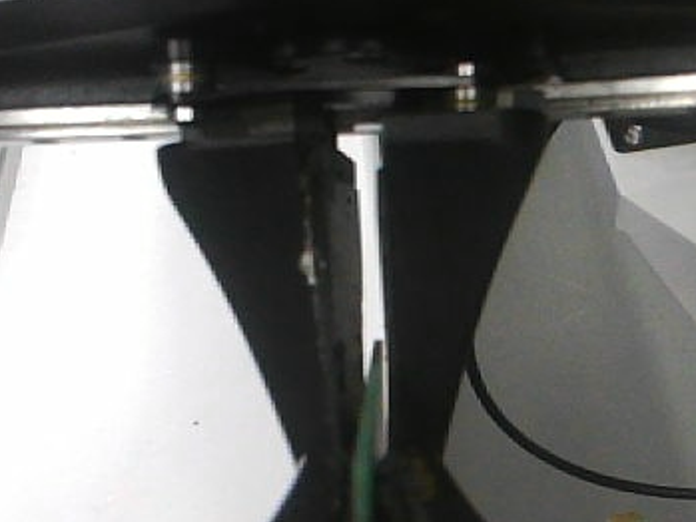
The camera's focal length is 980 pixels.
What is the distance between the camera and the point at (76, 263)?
44.4 cm
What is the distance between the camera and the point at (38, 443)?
38.2 cm
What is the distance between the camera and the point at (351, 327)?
15.0 cm
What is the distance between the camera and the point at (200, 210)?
14.2 cm
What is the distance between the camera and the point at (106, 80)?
15.1 cm
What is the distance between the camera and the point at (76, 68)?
15.1 cm
